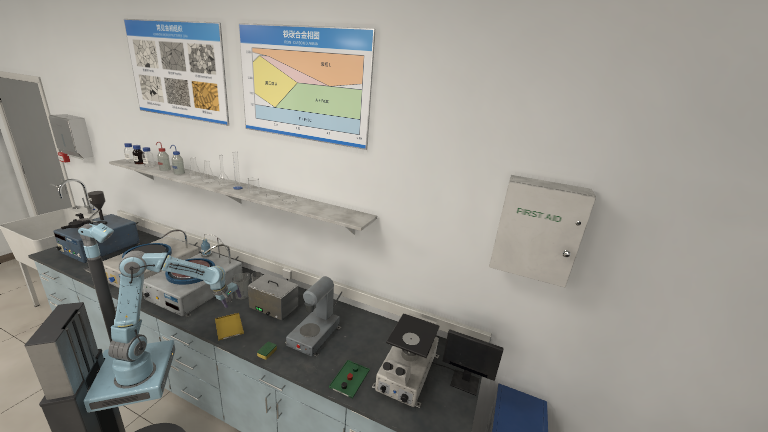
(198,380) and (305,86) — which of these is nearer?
(305,86)

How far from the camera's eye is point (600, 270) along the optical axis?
5.437 feet

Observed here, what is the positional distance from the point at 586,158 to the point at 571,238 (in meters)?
0.371

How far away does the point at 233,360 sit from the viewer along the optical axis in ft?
6.463

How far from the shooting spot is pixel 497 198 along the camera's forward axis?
174.4 cm

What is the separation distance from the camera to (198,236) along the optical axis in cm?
279.5

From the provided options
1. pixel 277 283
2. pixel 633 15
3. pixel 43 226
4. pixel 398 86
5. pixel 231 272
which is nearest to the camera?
pixel 633 15

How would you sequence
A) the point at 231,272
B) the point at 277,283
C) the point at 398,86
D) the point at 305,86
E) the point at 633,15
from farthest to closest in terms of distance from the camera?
the point at 231,272
the point at 277,283
the point at 305,86
the point at 398,86
the point at 633,15

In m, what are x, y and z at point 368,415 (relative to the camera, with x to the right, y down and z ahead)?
(-0.075, 0.961, 1.617)

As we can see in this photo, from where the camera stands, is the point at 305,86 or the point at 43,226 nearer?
the point at 305,86

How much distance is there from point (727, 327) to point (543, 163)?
1099mm

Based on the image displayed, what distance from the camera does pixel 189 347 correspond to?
212.8 centimetres

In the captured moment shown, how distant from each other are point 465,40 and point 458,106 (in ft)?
0.965

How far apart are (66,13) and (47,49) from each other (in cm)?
47.4

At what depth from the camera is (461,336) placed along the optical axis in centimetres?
173.2

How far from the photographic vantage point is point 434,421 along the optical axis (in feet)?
5.294

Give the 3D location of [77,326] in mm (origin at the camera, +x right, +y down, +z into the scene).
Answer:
(-1359, 490, 1489)

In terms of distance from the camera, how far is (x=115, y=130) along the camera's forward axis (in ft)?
9.214

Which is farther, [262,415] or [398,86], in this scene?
[262,415]

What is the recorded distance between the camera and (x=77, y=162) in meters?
3.186

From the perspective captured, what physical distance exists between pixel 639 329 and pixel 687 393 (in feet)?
1.326

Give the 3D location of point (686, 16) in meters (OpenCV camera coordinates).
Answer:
(1.132, -0.747, 1.258)

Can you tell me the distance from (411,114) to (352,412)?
1561mm
